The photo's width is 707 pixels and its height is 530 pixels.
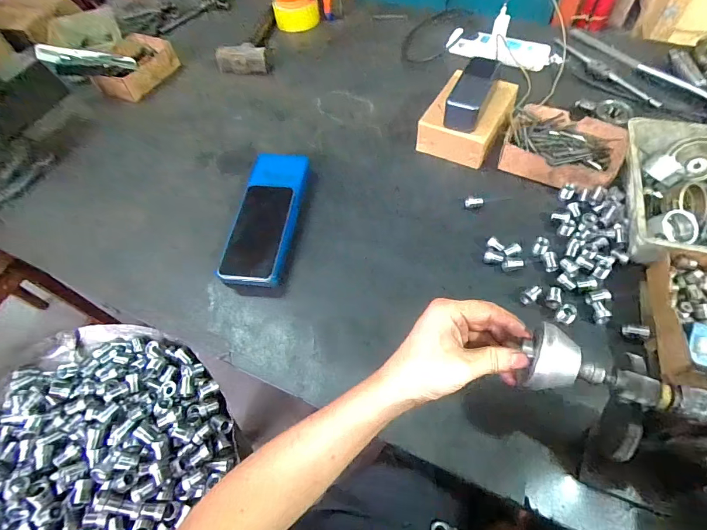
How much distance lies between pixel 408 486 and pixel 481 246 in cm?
35.5

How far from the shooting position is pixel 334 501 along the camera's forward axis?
0.50 meters

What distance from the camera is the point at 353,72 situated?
828 mm

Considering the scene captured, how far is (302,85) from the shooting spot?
82.4cm

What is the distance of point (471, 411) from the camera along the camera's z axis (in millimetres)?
429

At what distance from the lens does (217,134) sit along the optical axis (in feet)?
2.45

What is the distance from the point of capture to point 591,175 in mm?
571

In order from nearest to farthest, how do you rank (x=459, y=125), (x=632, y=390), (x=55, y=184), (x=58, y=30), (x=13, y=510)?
(x=632, y=390)
(x=13, y=510)
(x=459, y=125)
(x=55, y=184)
(x=58, y=30)

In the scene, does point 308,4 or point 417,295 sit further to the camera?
point 308,4

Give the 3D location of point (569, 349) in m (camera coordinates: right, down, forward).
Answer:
(0.162, 0.063, 0.286)

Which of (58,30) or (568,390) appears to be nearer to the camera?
(568,390)

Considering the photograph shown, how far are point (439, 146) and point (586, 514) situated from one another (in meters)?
0.53

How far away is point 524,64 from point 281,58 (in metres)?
0.54

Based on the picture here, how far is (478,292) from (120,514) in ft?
1.63

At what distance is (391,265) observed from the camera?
1.821 ft

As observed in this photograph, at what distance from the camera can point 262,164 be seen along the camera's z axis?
2.119 feet

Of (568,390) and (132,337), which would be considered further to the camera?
(132,337)

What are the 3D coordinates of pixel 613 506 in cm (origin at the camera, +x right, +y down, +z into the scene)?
(26.0, 24.2, 38.2)

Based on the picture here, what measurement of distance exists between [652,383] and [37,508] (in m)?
0.59

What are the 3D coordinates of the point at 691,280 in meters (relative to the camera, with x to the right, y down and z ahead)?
(0.422, 0.019, 0.476)

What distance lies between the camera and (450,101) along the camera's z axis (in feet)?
1.96

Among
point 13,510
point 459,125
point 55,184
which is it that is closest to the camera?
point 13,510

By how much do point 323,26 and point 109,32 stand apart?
0.52 meters
